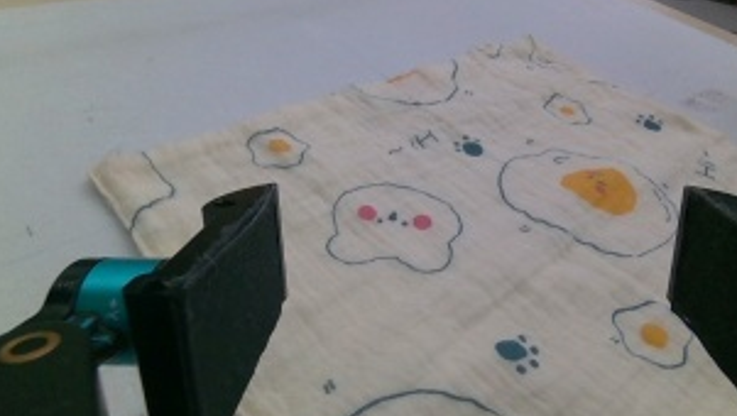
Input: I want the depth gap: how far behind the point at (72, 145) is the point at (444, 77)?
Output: about 8.4 centimetres
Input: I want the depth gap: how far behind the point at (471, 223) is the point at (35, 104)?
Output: about 3.5 centimetres
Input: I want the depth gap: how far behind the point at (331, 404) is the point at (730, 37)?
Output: about 28.2 centimetres
